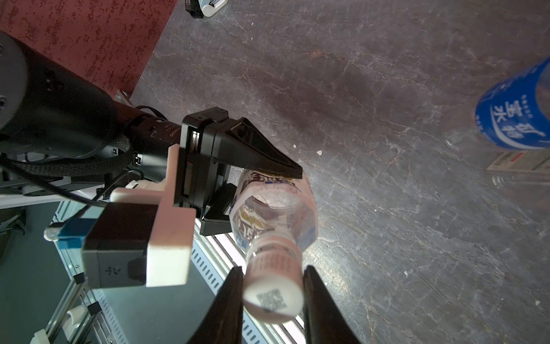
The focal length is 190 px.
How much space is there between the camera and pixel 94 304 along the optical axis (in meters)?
0.587

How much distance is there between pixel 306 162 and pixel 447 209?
21.5 centimetres

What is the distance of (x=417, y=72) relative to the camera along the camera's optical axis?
0.963 feet

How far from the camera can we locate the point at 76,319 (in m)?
0.597

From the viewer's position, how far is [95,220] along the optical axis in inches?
4.14

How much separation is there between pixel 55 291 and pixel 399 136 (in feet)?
3.761

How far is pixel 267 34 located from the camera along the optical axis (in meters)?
0.389

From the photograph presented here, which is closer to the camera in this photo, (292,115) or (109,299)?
(292,115)

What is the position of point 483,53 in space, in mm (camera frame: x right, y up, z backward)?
(292, 147, -265)

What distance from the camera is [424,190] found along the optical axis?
0.289 metres

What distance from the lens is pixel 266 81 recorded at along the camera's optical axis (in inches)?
15.29

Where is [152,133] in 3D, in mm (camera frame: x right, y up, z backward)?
(-106, 29, -171)

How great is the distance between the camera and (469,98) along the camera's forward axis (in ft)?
0.886

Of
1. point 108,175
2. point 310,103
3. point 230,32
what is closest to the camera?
point 108,175

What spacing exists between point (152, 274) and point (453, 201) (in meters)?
0.367

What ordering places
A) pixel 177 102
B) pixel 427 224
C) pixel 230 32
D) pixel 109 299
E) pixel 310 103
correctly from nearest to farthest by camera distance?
pixel 427 224 → pixel 310 103 → pixel 230 32 → pixel 177 102 → pixel 109 299

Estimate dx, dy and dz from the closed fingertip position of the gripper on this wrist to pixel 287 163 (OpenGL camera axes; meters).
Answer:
(0.013, 0.055, -0.078)

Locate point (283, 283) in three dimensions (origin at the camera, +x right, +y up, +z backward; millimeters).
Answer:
(5, -47, -84)

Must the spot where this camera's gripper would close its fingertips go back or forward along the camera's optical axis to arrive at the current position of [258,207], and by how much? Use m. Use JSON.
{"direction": "forward", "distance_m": 0.036}

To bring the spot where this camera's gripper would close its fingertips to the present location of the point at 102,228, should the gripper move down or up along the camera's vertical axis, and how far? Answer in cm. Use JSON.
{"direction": "up", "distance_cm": 2.4}

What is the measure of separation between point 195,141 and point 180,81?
404 millimetres

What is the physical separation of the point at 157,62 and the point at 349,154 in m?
0.525

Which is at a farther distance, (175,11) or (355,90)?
(175,11)

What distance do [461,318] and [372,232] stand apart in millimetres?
149

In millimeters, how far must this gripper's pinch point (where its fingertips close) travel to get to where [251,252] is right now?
17

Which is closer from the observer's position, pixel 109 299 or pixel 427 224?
pixel 427 224

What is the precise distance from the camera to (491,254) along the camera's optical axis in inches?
10.24
